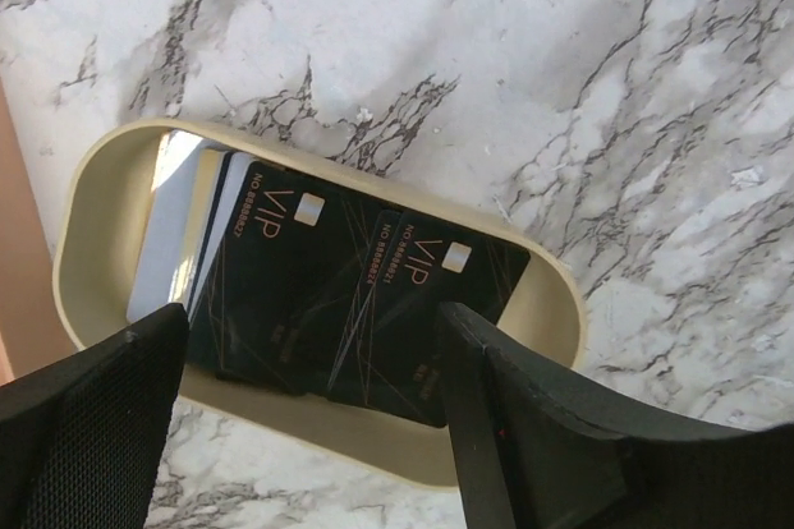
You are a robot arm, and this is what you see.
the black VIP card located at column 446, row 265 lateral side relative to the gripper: right
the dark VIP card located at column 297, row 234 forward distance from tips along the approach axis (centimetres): 5.7
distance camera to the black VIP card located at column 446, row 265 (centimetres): 21.6
